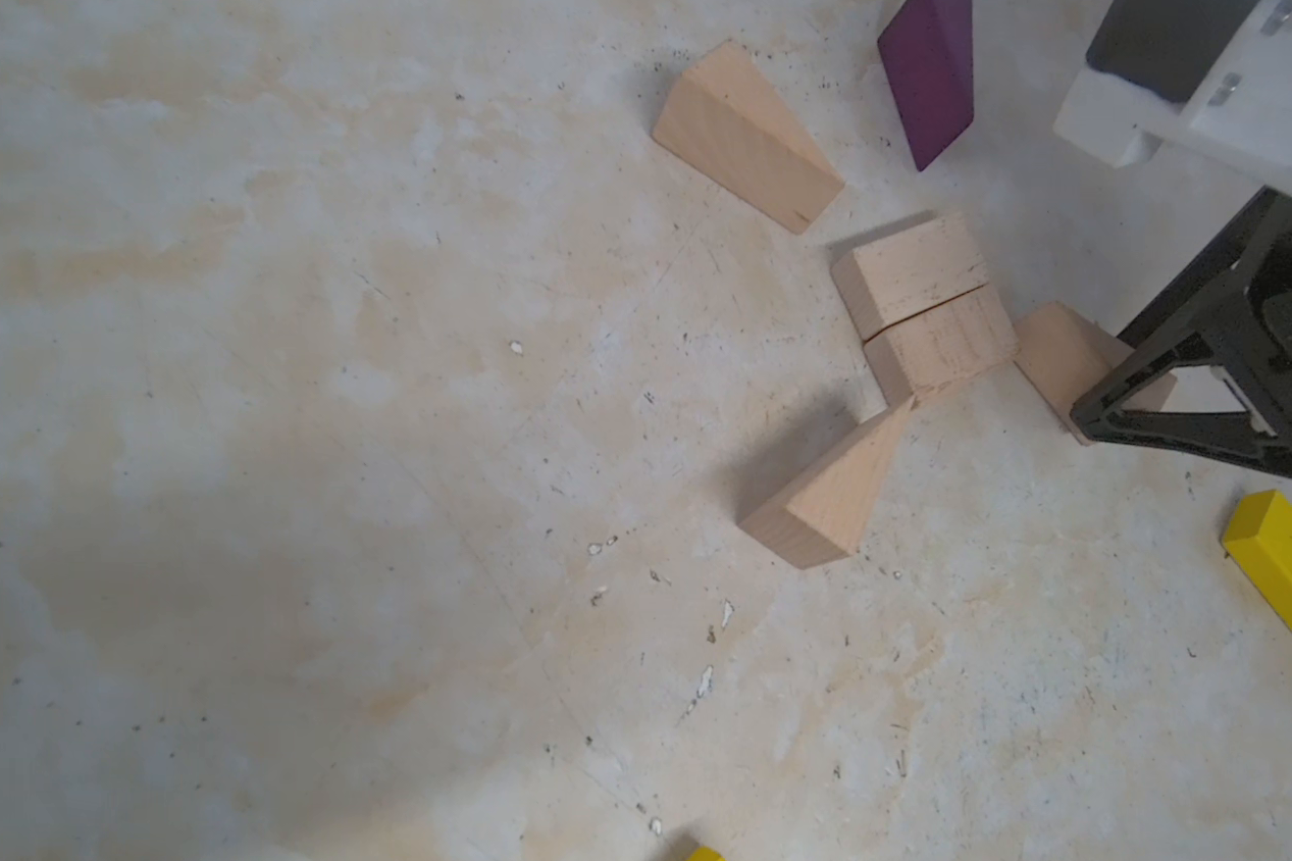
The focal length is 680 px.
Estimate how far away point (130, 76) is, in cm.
18.6
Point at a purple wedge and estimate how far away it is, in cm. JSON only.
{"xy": [925, 68], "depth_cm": 26.2}
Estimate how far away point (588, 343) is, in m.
0.216
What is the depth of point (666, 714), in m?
0.202
